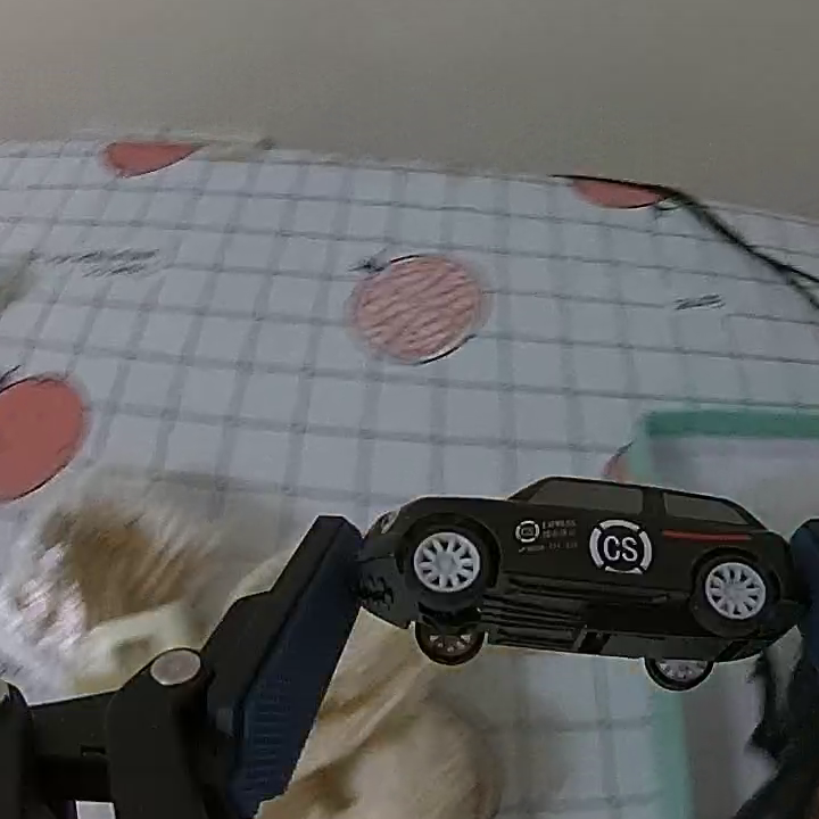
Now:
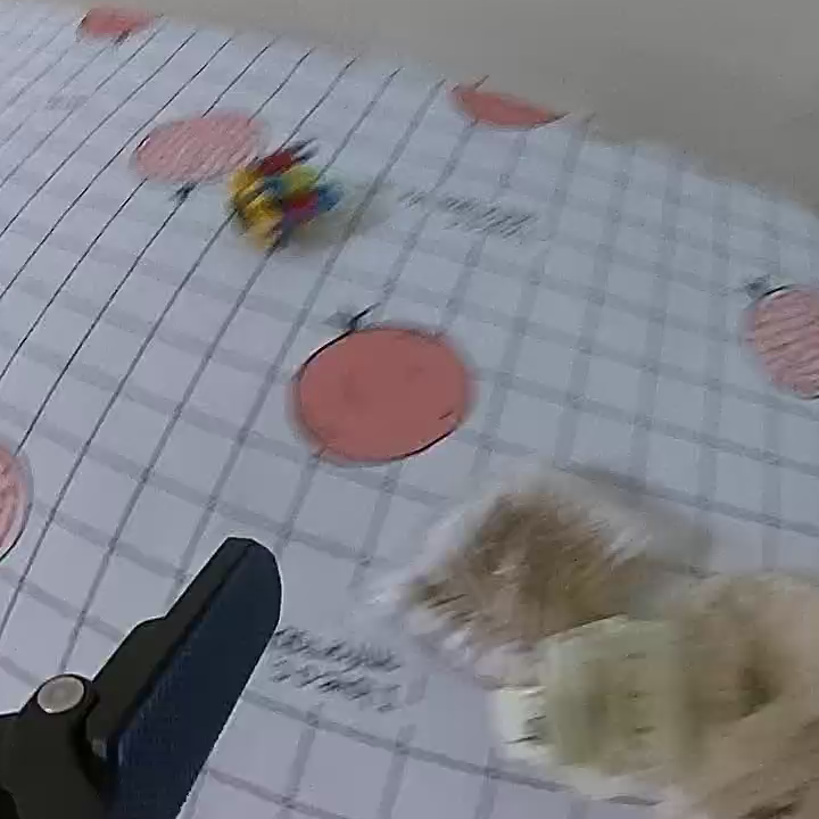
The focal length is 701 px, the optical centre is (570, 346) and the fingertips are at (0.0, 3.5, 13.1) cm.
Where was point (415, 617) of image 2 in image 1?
[12, 624]
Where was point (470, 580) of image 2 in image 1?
[38, 587]
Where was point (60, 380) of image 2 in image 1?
out of view
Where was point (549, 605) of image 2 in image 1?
[101, 601]
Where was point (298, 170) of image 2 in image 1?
out of view
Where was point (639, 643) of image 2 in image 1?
[150, 627]
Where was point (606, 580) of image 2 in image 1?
[159, 573]
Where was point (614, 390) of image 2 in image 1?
[208, 396]
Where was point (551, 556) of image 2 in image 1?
[96, 556]
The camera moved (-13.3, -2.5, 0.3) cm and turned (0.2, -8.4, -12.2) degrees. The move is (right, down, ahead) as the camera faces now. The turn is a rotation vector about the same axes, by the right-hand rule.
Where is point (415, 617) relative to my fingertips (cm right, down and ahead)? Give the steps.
Match in image 1: (12, 624)
Lens distortion: too large to triangulate
Depth by eye ≈ 19.3 cm
Right of the camera ≈ -4.6 cm
Down from the camera ≈ 8.0 cm
From the fingertips = (right, down, depth) − fingertips = (-4.6, 8.0, 19.3) − (0.0, 3.5, 13.1) = (-4.6, 4.5, 6.2) cm
Is that point where the fingertips would close? no
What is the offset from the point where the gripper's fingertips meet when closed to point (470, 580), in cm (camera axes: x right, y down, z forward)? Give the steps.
Match in image 1: (38, 587)
Lens distortion: too large to triangulate
Depth by eye ≈ 19.5 cm
Right of the camera ≈ -2.9 cm
Down from the camera ≈ 6.8 cm
From the fingertips = (right, down, depth) − fingertips = (-2.9, 6.8, 19.5) − (0.0, 3.5, 13.1) = (-2.9, 3.3, 6.4) cm
Is that point where the fingertips would close? no
